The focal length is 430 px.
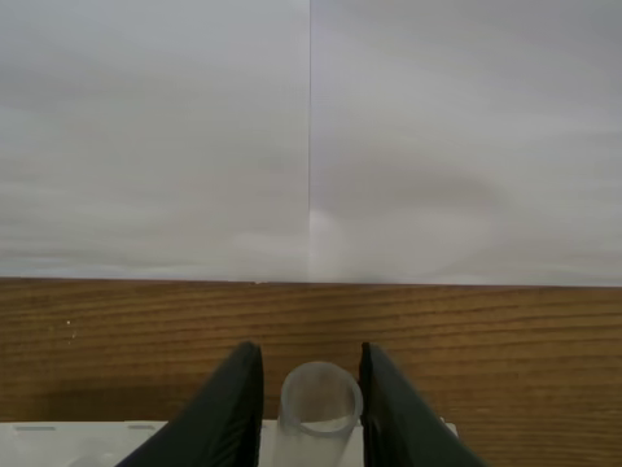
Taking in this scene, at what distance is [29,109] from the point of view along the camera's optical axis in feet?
0.689

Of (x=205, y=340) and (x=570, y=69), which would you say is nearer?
(x=570, y=69)

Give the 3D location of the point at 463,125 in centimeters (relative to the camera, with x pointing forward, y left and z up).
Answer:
(21.1, -7.5, 5.4)

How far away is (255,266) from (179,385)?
0.287 ft

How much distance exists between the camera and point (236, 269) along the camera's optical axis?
287 millimetres

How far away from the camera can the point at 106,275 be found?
297 mm

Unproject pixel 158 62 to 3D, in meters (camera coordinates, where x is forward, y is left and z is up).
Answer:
(0.193, 0.069, 0.078)

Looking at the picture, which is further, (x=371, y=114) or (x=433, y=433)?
(x=371, y=114)

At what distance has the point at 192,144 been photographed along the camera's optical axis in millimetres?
222

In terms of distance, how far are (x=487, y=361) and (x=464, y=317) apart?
1.28 inches

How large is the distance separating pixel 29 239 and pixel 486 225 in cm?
29.3

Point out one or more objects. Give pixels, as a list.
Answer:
- clear test tube [322,398]

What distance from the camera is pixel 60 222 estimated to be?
0.870 feet

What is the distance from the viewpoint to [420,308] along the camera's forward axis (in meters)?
0.279

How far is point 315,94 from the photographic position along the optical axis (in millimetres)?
202

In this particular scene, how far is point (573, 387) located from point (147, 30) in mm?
283

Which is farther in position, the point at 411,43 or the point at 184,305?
the point at 184,305

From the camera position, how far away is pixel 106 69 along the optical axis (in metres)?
0.195
